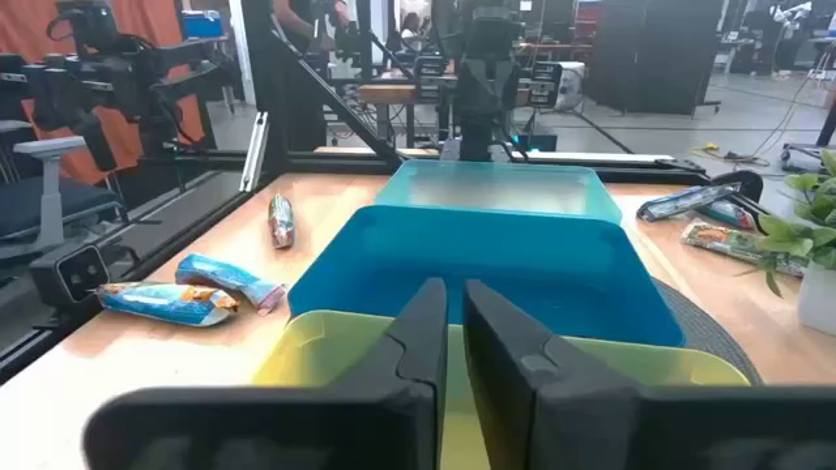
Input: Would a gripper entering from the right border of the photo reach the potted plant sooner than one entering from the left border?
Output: yes
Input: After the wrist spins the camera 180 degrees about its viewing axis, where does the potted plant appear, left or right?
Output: left
